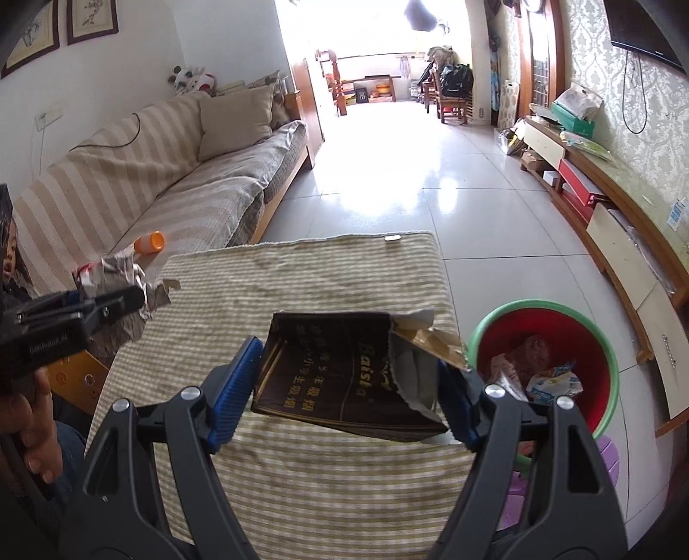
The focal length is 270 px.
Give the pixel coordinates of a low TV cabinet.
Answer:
[625, 241]

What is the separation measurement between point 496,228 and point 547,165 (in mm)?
713

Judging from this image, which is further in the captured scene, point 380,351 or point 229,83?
point 229,83

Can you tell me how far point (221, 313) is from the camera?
0.368 meters

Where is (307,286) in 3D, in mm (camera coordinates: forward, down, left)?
(384, 24, 52)

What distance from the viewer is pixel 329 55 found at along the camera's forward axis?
8.643ft

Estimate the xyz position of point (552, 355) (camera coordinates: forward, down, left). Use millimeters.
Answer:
(311, 138, -339)

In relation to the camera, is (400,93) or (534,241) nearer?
(534,241)

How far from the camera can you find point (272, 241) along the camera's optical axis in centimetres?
127.1

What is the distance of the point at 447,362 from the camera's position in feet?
0.286

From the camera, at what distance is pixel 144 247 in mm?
633

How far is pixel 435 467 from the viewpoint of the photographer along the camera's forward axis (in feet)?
0.610

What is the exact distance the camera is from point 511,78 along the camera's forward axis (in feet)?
5.482

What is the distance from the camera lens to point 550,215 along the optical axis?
3.600 ft

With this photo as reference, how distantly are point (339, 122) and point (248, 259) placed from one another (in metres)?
2.993

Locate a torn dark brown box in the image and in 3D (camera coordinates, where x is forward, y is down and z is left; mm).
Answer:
(340,379), at (96, 42, 1)

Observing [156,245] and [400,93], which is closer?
[156,245]

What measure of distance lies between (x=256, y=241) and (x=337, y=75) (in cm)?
305.3

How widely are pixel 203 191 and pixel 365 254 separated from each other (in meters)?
0.840
